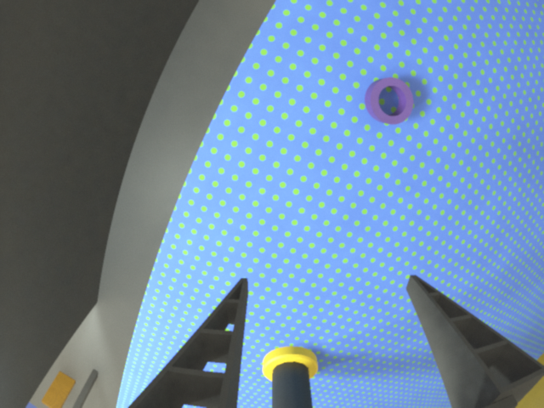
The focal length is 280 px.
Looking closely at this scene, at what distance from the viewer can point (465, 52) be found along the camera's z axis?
24.4 centimetres

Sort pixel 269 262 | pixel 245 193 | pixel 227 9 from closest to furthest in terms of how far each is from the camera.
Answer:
pixel 245 193 → pixel 269 262 → pixel 227 9

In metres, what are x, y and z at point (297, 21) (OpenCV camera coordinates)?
(0.026, -0.188, 0.244)

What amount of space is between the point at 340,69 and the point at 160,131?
817mm

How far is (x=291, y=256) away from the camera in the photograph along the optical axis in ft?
1.108

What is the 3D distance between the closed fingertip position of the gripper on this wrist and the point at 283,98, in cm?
19.8

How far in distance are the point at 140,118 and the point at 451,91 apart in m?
0.930

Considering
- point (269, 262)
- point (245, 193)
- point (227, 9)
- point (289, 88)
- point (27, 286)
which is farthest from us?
point (227, 9)

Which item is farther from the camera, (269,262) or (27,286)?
(27,286)

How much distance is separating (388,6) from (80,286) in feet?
4.172

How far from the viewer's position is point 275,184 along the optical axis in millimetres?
306

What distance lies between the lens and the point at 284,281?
352 mm

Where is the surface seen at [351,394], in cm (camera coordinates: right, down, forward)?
(16.1, 38.6, 45.7)

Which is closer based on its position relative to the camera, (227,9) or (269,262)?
(269,262)

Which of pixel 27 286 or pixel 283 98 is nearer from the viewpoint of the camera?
pixel 283 98

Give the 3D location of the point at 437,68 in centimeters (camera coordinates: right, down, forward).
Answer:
(19.0, -15.5, 25.4)

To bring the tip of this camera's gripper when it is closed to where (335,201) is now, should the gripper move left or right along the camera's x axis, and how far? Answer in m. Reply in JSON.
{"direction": "right", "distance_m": 0.037}

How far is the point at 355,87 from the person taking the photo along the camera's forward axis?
26.8 centimetres

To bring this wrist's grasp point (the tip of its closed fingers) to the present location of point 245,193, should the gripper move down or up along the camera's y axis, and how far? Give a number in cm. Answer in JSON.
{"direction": "up", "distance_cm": 5.9}

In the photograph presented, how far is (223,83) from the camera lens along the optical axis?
33.98 inches

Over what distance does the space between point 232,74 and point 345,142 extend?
0.703 m

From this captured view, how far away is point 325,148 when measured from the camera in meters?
0.291

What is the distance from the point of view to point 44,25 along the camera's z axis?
0.904 feet

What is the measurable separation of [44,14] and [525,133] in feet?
2.457

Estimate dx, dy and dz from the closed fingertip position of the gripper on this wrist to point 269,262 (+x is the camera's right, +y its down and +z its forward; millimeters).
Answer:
(-39, 25, 188)

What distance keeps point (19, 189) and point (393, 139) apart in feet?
2.175

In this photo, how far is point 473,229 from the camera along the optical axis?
32.5 centimetres
